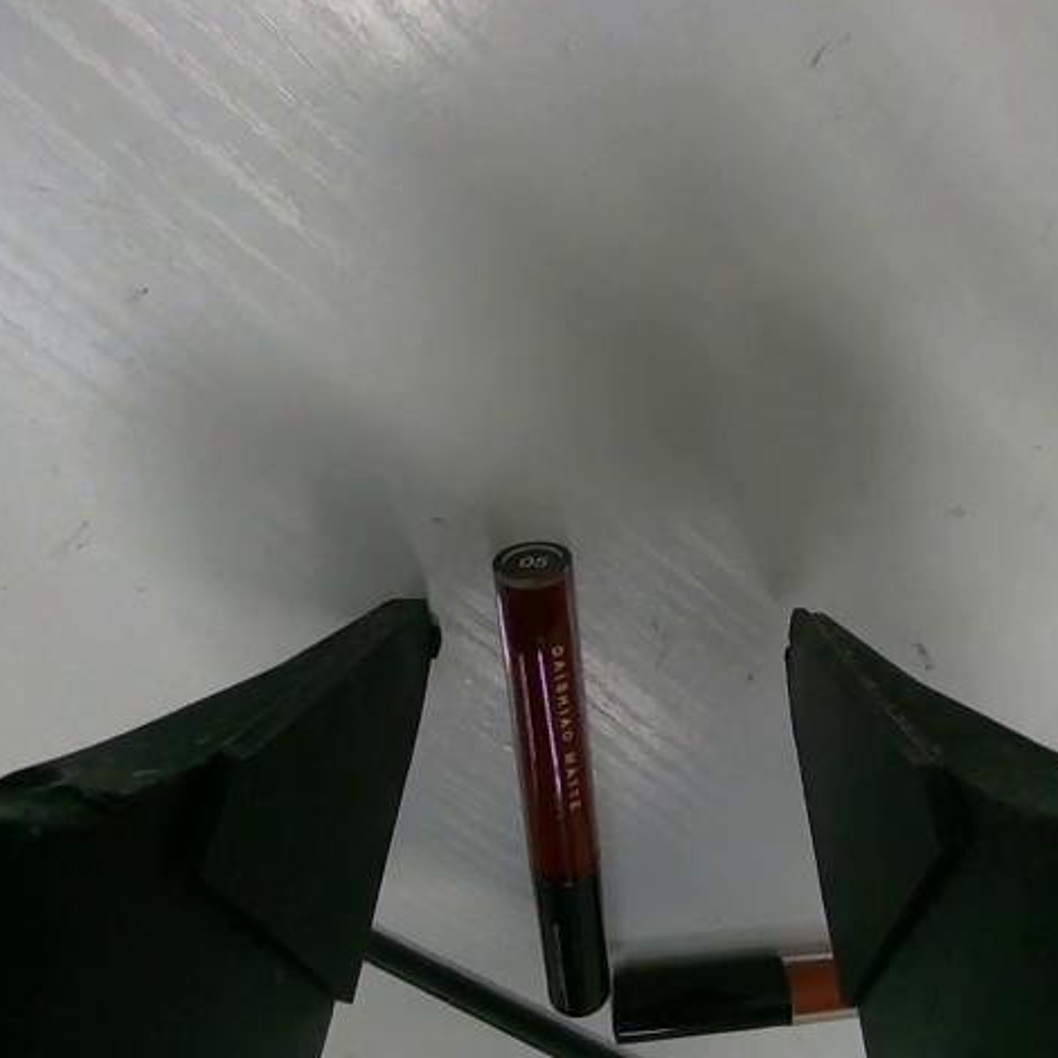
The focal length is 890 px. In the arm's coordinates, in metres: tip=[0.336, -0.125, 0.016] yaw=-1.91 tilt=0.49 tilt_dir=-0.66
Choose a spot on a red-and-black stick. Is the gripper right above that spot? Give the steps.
Red-and-black stick: at (550, 755)
Spot straight below the gripper: (597, 609)
Offset right in the image ≈ -0.010 m
Offset up in the image ≈ -0.024 m
Image right, in the arm's axes = (cos(yaw), sin(yaw)) = (cos(-1.91), sin(-1.91)) = (-0.333, -0.943)
Image up, in the arm's axes = (-sin(yaw), cos(yaw)) = (0.943, -0.333)
Move = offset right * image right + offset up * image up = -0.010 * (-0.333, -0.943) + (-0.024) * (0.943, -0.333) = (-0.019, 0.017) m
Target = tip + move = (0.336, -0.125) + (-0.019, 0.017) = (0.317, -0.108) m
Distance to move = sqrt((-0.019)^2 + 0.017^2) = 0.025 m
Lined up (within 0.02 m)? 0.025 >= 0.02, so no
